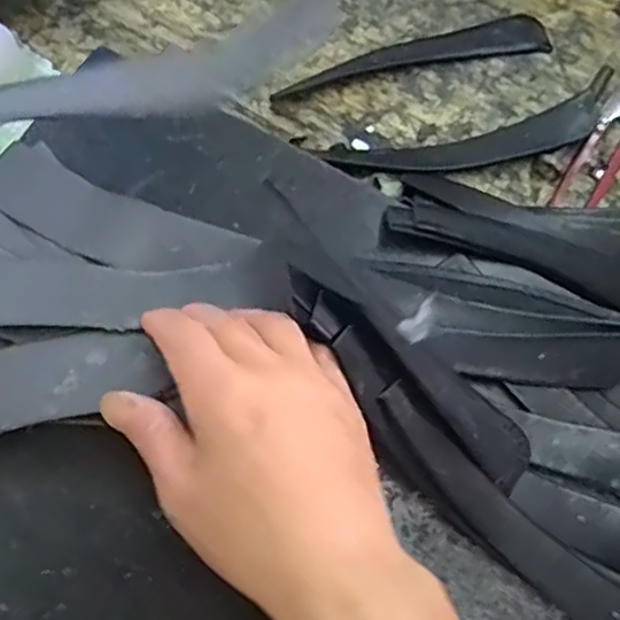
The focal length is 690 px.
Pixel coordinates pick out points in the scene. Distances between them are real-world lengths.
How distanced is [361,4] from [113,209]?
206mm

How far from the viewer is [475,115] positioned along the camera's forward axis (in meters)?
0.395

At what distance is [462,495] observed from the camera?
0.954 ft

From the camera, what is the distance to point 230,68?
0.395 m

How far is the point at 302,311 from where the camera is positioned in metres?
0.275

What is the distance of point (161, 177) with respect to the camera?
0.335m

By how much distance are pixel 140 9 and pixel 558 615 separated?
0.381 m

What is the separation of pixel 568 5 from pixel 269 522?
1.198ft

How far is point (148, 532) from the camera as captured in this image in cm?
27.7

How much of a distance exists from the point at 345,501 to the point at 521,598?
0.377ft

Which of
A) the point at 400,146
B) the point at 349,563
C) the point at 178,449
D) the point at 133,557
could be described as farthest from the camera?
the point at 400,146

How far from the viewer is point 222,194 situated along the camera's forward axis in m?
0.334

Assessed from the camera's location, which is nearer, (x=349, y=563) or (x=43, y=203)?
(x=349, y=563)

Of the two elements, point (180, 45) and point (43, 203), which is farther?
point (180, 45)

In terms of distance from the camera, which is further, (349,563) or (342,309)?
(342,309)

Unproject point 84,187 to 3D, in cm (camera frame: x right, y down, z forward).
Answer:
(-10.6, -5.7, 32.1)

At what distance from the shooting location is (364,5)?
419mm

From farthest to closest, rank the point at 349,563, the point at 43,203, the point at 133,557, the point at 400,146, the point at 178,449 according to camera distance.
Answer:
the point at 400,146 → the point at 43,203 → the point at 133,557 → the point at 178,449 → the point at 349,563

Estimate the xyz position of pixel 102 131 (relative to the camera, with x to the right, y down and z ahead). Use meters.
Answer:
(-0.102, -0.088, 0.337)

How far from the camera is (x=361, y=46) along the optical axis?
1.342ft

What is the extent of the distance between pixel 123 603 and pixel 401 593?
12.4 cm

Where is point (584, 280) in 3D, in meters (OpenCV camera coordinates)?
(0.129, -0.014, 0.334)

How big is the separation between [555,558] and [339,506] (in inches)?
4.81
